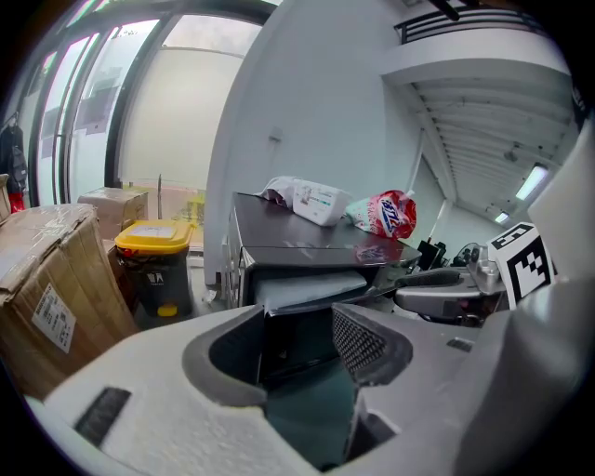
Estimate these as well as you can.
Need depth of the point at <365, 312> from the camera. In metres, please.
0.085 metres.
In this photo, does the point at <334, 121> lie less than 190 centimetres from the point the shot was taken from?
Yep.
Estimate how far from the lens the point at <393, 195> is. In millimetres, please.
447 millimetres.
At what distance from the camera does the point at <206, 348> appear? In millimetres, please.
48 millimetres.
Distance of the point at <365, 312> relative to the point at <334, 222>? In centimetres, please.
27.8 centimetres.
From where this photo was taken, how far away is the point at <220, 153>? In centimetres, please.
71.3 centimetres.
